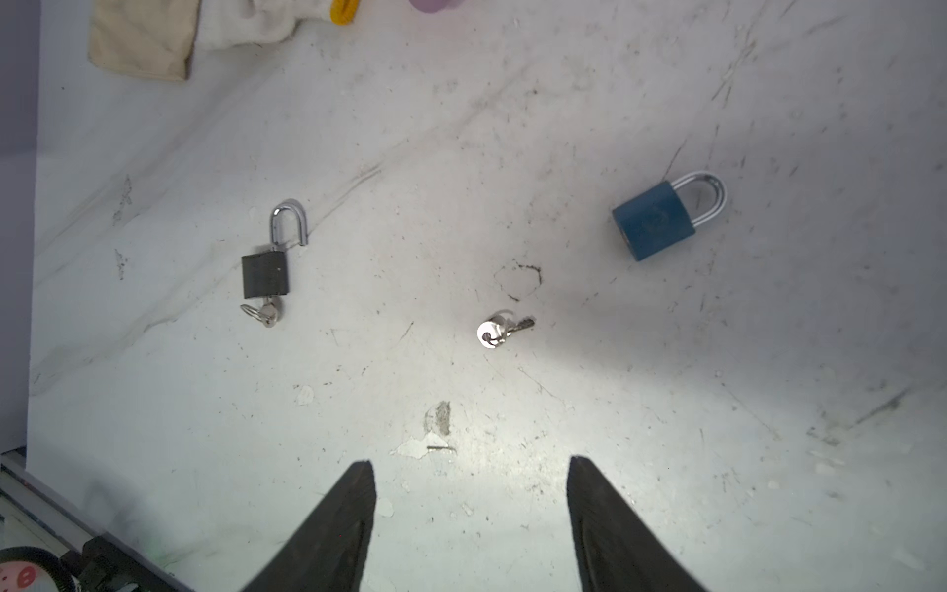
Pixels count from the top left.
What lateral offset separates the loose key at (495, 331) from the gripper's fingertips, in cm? 1.7 cm to the right.
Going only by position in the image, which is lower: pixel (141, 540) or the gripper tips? Pixel (141, 540).
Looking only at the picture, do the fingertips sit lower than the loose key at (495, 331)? Yes.
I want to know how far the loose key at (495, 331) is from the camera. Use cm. About 17.8 cm.
